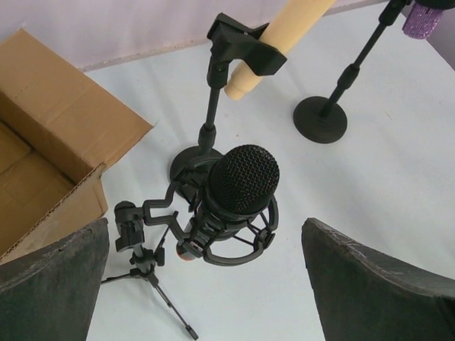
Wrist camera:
Query: What's the remaining forward stroke to the black microphone at (235,191)?
Result: 0.060 m
Query: Hey, is the small tripod at (148,258) within 0.1 m of your fingertips right now? True or false?
Result: False
Query: how much do we shift the wrist sideways to center the fingers on the black microphone at (235,191)
Result: 0.021 m to the right
Query: How far to go forward till I'm level with the purple glitter microphone at (418,20)?
Result: 0.348 m
Query: what's the side-to-side gap from the fingers to the purple glitter microphone at (418,20)
Result: 0.273 m to the right
